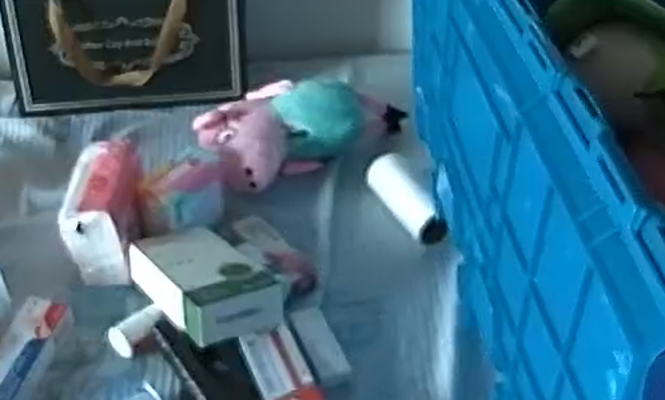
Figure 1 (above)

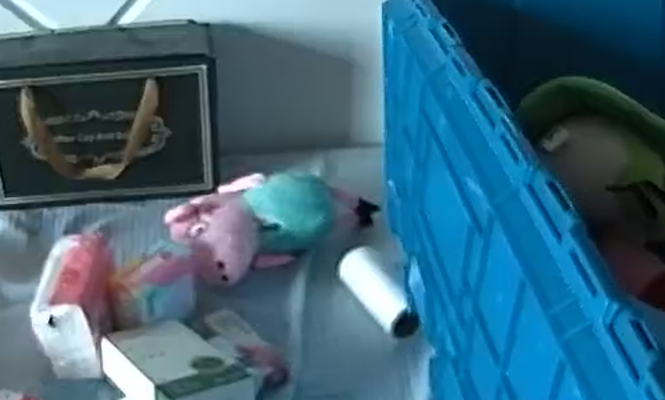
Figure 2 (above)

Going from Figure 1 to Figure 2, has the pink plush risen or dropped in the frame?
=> dropped
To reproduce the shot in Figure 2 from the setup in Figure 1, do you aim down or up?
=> up
